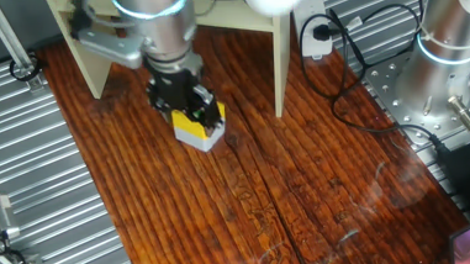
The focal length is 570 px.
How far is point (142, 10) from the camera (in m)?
0.71
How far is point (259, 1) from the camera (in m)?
0.67
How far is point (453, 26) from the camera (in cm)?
100.1
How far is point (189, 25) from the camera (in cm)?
77.6
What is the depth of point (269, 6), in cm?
67.8
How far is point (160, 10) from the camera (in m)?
0.72
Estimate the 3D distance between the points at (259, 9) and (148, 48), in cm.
18.8
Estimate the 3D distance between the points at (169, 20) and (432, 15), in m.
0.50
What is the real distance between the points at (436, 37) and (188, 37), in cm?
48.2
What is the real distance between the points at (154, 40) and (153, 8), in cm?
5.8
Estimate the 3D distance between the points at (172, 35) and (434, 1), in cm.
49.1
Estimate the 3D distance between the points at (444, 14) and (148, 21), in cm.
52.5
